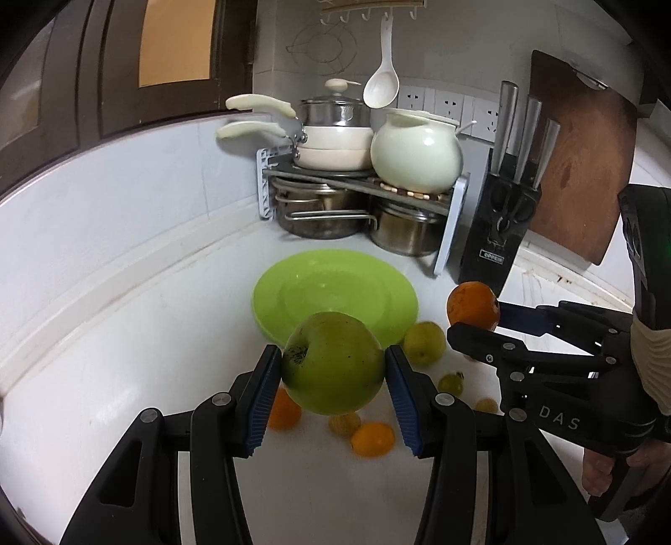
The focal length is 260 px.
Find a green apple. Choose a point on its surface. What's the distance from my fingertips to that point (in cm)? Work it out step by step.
Where the fingertips would meet: pixel (332, 351), depth ≈ 13.1 cm
Green apple: pixel (334, 362), depth ≈ 9.8 cm
Forward = object depth - fingertip depth = 9.8 - 13.1 = -3.3 cm
Right of the fingertips ≈ 0.1 cm
Down from the fingertips ≈ -0.4 cm
Distance = √(forward² + right² + down²) = √((-3.3)² + 0.1² + (-0.4)²) = 3.3 cm
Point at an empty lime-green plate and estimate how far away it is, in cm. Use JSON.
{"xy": [335, 289], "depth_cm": 38.0}
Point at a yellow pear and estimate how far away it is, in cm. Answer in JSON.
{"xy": [425, 341], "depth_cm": 25.5}
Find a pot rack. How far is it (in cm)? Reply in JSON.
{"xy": [357, 185], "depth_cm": 40.1}
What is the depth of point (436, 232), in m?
0.447
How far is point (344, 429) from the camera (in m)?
0.200
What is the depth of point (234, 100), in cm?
33.7
